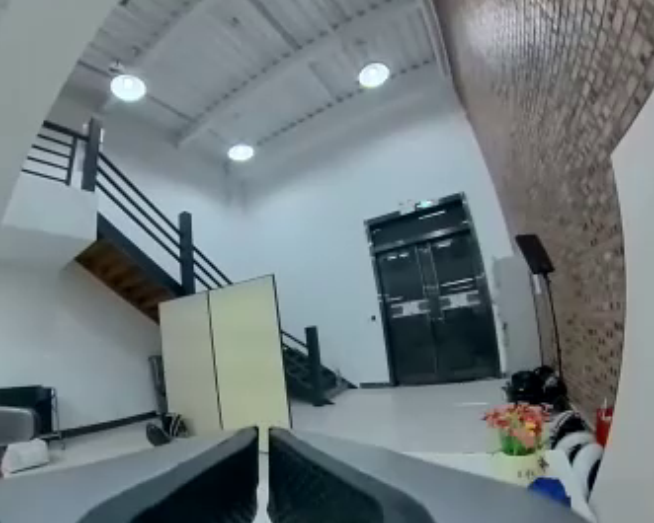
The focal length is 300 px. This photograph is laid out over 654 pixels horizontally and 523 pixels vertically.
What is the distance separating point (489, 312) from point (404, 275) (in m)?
1.641

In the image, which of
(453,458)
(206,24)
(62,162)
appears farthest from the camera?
(206,24)

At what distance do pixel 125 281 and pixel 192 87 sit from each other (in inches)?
152.52

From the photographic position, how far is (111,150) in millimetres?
4348

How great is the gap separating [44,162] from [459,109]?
7005 millimetres

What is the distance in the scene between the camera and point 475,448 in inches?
87.82

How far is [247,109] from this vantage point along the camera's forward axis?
5933 mm

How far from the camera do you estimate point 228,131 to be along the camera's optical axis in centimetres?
638.6

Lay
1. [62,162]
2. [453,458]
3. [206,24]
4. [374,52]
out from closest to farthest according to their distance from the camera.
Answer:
[453,458] < [62,162] < [206,24] < [374,52]

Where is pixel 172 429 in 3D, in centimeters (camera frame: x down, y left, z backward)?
(187.2, 165.4, -269.1)

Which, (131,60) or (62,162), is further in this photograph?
(131,60)

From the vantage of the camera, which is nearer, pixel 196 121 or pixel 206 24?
pixel 206 24

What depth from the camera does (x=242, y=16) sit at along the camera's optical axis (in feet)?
12.716

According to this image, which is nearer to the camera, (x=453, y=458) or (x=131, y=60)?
(x=453, y=458)

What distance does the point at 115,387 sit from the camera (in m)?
3.531

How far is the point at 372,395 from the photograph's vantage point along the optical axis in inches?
192.92

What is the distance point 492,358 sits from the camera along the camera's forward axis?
474.3 cm

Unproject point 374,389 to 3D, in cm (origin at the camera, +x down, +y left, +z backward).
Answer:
(238.0, -94.5, -533.7)

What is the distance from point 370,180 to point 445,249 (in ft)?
6.612

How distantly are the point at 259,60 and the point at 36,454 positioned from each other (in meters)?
6.629

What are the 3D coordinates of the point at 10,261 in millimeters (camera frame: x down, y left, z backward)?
(-88, 3950, -2488)

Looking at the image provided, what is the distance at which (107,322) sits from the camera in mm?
3741

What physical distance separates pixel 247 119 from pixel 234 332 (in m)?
5.199
